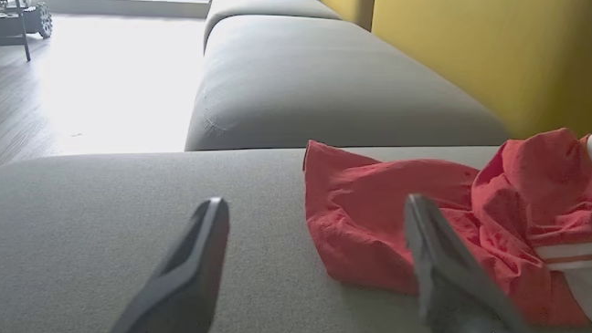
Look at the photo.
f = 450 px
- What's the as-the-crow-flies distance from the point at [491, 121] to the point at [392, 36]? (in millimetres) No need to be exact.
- about 745mm
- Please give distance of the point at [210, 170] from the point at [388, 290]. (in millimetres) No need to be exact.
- about 248mm
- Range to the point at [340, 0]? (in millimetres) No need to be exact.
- about 2078mm
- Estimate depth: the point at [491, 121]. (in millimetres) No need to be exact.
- about 814mm
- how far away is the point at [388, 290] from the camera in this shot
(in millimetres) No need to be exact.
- about 322mm
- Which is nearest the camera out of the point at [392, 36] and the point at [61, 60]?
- the point at [392, 36]
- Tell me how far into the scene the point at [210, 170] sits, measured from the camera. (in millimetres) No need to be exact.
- about 493mm
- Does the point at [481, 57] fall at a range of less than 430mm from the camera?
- no
